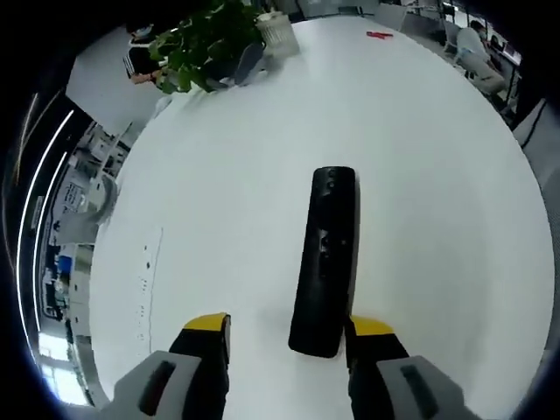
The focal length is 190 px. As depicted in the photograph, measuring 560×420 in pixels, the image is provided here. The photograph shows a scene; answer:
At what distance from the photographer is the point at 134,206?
1.012 ft

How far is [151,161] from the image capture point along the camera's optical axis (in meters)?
0.35

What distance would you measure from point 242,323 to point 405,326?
0.14 meters

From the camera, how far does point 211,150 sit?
9.97 inches

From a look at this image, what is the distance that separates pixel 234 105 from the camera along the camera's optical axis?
0.952 ft

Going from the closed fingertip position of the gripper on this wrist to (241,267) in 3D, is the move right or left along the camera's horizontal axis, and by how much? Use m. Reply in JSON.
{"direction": "left", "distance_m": 0.044}

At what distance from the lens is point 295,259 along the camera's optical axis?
0.505 feet

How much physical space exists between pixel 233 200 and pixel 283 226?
0.07 metres

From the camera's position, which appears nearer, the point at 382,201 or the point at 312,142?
the point at 382,201

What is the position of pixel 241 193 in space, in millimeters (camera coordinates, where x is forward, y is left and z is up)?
(198, 53, 34)

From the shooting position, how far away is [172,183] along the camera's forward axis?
10.39 inches

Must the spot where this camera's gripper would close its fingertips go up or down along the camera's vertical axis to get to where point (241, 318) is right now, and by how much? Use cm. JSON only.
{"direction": "down", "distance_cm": 3.5}

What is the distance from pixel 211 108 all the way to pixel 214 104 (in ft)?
0.04

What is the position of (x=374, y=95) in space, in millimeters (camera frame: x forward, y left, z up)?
(192, -119, 181)

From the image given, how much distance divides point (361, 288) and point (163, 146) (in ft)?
1.64

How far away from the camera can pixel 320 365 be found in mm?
115

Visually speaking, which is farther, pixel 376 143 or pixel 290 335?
pixel 376 143

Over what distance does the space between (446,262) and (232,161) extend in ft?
0.86

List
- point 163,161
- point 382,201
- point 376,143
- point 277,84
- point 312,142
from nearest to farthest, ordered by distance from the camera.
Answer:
point 382,201, point 376,143, point 312,142, point 277,84, point 163,161

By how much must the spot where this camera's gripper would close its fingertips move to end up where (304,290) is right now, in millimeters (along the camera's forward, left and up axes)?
(5, -14, 2)

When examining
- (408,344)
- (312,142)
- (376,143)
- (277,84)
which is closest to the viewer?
(408,344)

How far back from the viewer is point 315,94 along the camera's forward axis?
228mm

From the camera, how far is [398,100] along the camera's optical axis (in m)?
0.18

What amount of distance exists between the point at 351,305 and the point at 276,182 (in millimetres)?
136

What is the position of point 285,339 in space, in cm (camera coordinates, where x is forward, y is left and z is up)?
(13.2, 0.3, -9.4)

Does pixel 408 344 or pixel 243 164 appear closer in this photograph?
pixel 408 344

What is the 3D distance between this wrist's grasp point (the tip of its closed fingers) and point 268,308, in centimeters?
3.4
